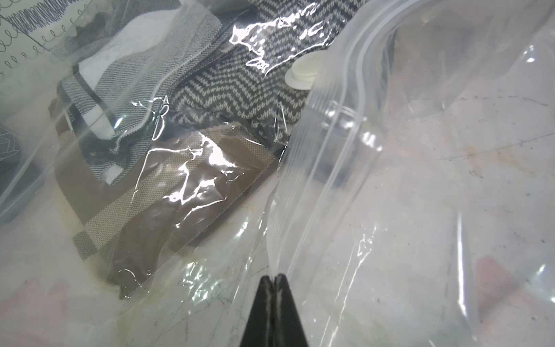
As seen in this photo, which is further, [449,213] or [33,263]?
[33,263]

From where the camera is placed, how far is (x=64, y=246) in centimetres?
27.3

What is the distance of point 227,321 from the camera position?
8.34 inches

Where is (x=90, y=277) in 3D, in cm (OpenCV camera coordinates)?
(-20.6, 10.7, 25.3)

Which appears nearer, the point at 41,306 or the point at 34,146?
the point at 41,306

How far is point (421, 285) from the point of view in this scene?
189mm

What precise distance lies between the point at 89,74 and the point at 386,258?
0.360m

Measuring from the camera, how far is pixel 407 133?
0.225m

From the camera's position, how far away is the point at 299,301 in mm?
204

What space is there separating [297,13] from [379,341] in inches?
10.96

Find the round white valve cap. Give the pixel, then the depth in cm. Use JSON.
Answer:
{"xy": [302, 73], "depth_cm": 21.3}

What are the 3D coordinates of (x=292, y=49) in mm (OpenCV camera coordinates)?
(14, -114, 217)

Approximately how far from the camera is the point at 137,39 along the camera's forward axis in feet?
0.883

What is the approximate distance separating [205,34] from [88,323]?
11.90 inches

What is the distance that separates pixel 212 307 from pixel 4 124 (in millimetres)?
466

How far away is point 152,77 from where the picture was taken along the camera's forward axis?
22.9 centimetres

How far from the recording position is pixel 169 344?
21.7 cm

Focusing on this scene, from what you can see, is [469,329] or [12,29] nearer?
[469,329]
